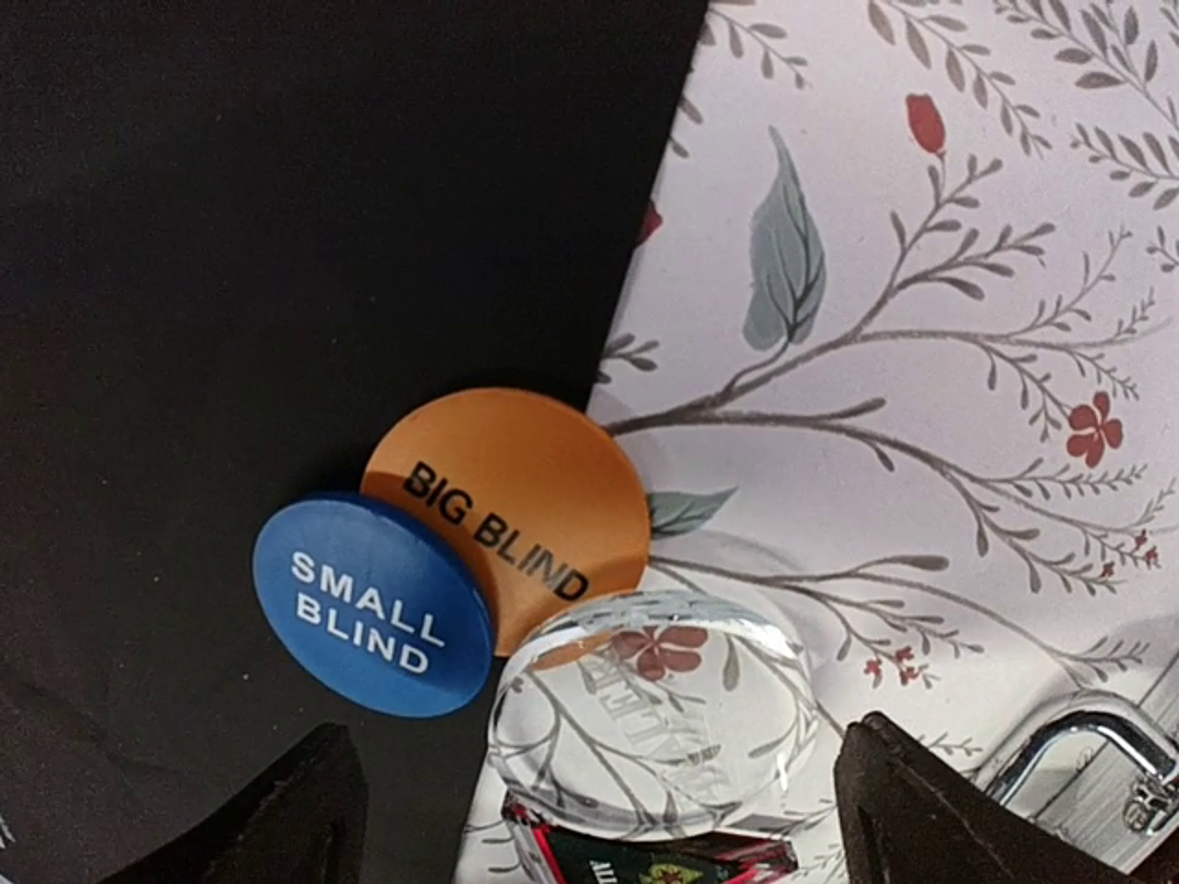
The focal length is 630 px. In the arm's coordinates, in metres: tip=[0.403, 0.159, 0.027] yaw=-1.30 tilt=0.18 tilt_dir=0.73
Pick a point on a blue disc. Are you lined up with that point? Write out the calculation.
Blue disc: at (365, 597)
Where the gripper would land: (607, 700)
Gap right in the picture ~ -0.040 m
Gap up in the picture ~ 0.023 m
Picture right, in the arm's axes = (cos(yaw), sin(yaw)) = (cos(-1.30), sin(-1.30)) = (0.267, -0.964)
Picture up, in the arm's axes = (-sin(yaw), cos(yaw)) = (0.964, 0.267)
Move = gap right * picture right + gap up * picture up = -0.040 * (0.267, -0.964) + 0.023 * (0.964, 0.267) = (0.011, 0.045) m
Goal = tip + move = (0.403, 0.159) + (0.011, 0.045) = (0.414, 0.204) m
Distance to move = sqrt(0.011**2 + 0.045**2) = 0.046 m
Lined up (within 0.02 m)? 0.046 >= 0.02, so no
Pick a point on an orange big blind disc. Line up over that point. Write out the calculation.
Orange big blind disc: at (525, 487)
Where the gripper would land: (607, 700)
Gap right in the picture ~ -0.012 m
Gap up in the picture ~ 0.042 m
Picture right, in the arm's axes = (cos(yaw), sin(yaw)) = (cos(-1.30), sin(-1.30)) = (0.267, -0.964)
Picture up, in the arm's axes = (-sin(yaw), cos(yaw)) = (0.964, 0.267)
Move = gap right * picture right + gap up * picture up = -0.012 * (0.267, -0.964) + 0.042 * (0.964, 0.267) = (0.037, 0.023) m
Goal = tip + move = (0.403, 0.159) + (0.037, 0.023) = (0.440, 0.182) m
Distance to move = sqrt(0.037**2 + 0.023**2) = 0.044 m
Lined up to begin with (within 0.02 m)? 0.044 >= 0.02, so no
